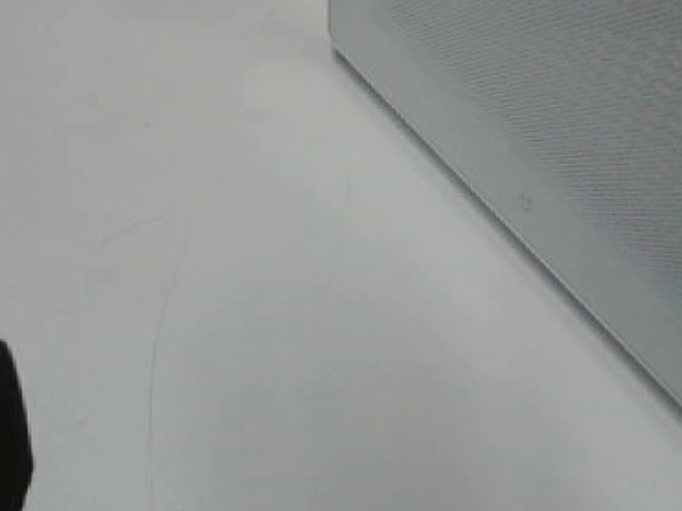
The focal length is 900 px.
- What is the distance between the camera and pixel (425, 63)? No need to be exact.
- By my estimate, pixel (425, 63) is 45cm from the camera.
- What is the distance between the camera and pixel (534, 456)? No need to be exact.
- By my estimate, pixel (534, 456) is 39cm from the camera.
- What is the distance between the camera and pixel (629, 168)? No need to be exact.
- By my estimate, pixel (629, 168) is 36cm from the camera.
